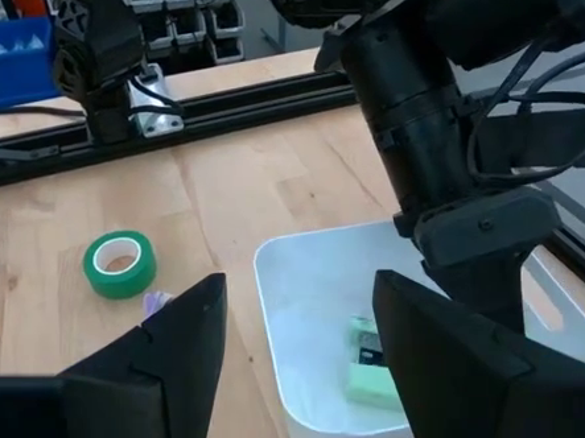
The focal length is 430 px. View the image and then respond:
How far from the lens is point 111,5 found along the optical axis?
0.39 metres

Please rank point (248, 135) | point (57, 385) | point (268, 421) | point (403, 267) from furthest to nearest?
point (248, 135), point (403, 267), point (268, 421), point (57, 385)

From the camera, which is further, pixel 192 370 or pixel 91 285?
pixel 91 285

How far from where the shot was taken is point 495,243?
19.3 cm

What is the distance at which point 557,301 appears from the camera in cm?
29.4

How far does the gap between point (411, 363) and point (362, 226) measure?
23.5cm

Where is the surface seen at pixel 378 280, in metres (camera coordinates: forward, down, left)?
(0.107, 0.015, -0.021)

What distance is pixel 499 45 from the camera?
0.21 meters

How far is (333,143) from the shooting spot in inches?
21.29

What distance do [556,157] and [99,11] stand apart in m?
0.39

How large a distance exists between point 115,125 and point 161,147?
61 mm

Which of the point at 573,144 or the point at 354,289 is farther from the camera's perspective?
the point at 354,289

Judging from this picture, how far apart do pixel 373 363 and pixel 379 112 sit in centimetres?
17.0

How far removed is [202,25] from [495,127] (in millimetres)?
2010

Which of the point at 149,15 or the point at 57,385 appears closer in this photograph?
the point at 57,385

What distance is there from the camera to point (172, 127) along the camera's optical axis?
1.693ft

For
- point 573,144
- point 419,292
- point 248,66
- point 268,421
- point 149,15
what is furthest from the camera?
point 149,15

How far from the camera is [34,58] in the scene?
1.70 meters

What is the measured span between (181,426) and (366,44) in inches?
9.00

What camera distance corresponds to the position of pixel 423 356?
0.272 ft

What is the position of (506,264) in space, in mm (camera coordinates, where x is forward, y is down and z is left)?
(215, 22, -103)

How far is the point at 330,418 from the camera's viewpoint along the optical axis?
11.81 inches

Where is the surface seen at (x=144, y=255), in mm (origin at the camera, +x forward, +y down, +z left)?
(369, 32, 131)
